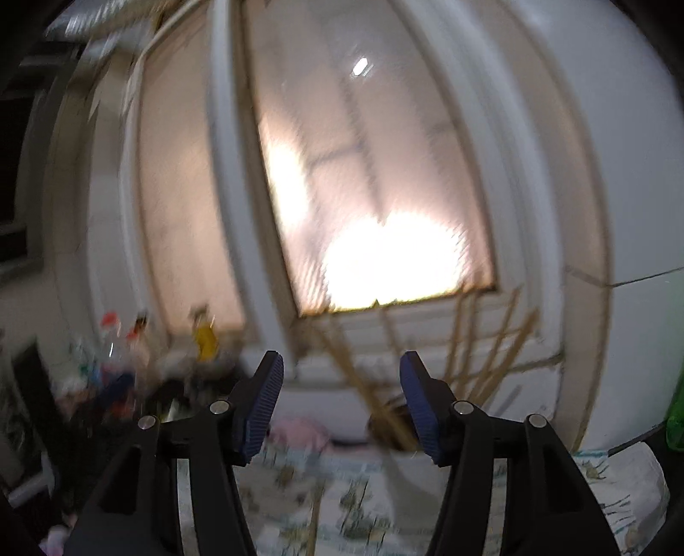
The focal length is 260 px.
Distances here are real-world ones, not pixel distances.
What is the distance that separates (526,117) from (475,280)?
0.235 meters

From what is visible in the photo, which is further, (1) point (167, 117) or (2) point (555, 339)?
(1) point (167, 117)

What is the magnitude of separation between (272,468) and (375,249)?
35.3 centimetres

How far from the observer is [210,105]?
32.2cm

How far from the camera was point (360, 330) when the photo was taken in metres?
0.389

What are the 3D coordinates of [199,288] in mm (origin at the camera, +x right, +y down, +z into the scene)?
(-281, 1, 457)

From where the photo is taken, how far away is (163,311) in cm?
52.5

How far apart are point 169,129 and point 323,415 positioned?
2.102ft

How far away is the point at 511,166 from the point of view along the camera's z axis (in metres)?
0.238

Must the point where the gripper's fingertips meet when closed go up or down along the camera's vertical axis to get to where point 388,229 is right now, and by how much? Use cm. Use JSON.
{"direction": "up", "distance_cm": 12.2}

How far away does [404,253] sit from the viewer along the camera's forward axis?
0.369 metres

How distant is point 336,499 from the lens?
0.230 metres

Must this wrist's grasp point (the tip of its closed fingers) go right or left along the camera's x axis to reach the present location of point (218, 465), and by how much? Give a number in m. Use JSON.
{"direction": "left", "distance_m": 0.032}

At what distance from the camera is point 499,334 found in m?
0.293

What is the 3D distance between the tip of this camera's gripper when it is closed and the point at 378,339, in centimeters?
25.8

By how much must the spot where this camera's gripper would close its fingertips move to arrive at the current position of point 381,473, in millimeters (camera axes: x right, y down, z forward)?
(45, 186, 126)

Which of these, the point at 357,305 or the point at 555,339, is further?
the point at 357,305

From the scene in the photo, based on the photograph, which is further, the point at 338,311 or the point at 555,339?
the point at 338,311

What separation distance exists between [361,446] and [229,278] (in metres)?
0.339

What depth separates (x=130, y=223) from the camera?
0.476m

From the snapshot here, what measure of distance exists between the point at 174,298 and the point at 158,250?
0.381 feet

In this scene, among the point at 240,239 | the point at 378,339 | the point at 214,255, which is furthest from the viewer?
the point at 214,255

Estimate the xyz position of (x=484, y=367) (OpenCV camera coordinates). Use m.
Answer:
(0.171, 0.095, 0.273)

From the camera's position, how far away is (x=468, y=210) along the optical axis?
321mm

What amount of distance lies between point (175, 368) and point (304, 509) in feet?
1.067

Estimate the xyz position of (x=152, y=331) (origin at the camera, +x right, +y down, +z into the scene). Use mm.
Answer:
(-432, 98, 474)

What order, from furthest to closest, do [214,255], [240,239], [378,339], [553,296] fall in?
[214,255], [378,339], [240,239], [553,296]
